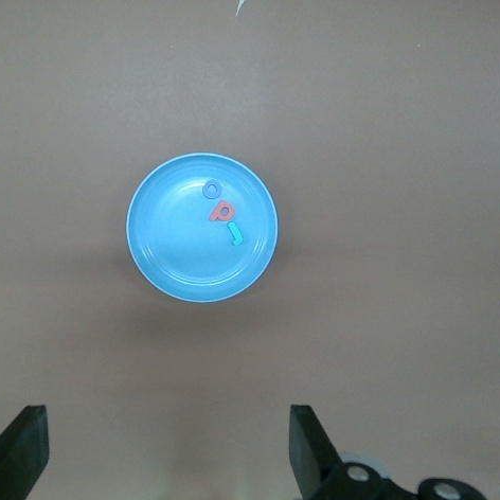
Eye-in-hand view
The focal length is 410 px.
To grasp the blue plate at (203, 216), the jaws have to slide right.
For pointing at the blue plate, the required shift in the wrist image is up.
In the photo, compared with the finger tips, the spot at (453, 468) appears lower.
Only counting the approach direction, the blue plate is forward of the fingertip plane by 40 cm.
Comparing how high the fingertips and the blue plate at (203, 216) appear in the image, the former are lower.
